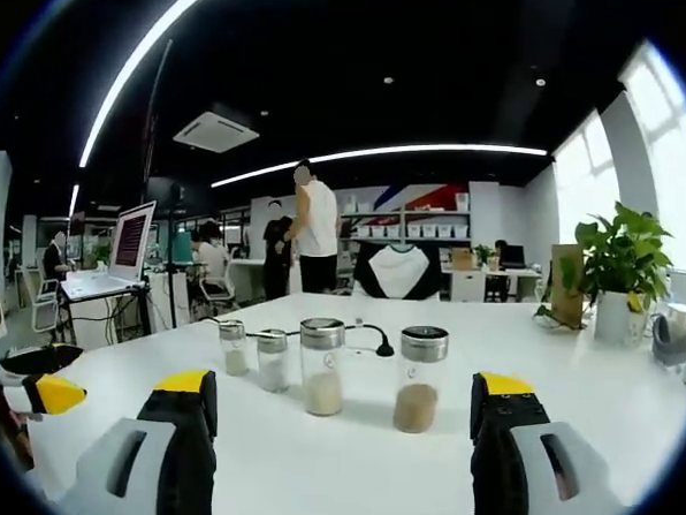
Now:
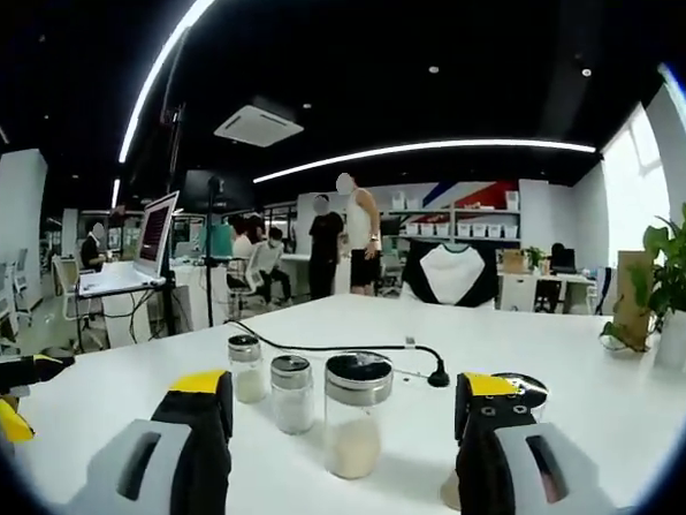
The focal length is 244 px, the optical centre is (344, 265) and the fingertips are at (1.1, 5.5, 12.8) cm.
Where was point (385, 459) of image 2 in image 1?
[346, 403]
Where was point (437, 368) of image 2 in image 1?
[383, 341]
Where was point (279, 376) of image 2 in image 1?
[263, 343]
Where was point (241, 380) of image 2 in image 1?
[228, 358]
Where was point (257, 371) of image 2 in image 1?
[241, 351]
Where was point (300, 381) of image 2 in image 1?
[279, 346]
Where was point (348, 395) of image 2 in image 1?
[317, 354]
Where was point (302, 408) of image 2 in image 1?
[280, 370]
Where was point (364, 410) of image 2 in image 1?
[330, 367]
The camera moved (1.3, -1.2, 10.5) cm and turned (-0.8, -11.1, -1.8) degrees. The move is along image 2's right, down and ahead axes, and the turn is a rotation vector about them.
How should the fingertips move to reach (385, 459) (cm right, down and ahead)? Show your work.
Same point in image 1: (346, 403)
Lens distortion: too large to triangulate
Depth by eye ≈ 18.9 cm
Right of the camera ≈ 4.2 cm
Down from the camera ≈ 19.8 cm
From the fingertips = (right, down, depth) − fingertips = (4.2, 19.8, 18.9) − (1.1, 5.5, 12.8) = (3.1, 14.3, 6.1) cm
Would the fingertips close on that exact spot? no
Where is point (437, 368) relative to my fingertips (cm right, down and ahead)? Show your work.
Same point in image 1: (383, 341)
Lens distortion: too large to triangulate
Depth by eye ≈ 33.4 cm
Right of the camera ≈ 14.5 cm
Down from the camera ≈ 15.8 cm
From the fingertips = (right, down, depth) − fingertips = (14.5, 15.8, 33.4) − (1.1, 5.5, 12.8) = (13.4, 10.3, 20.6) cm
Would the fingertips close on that exact spot? no
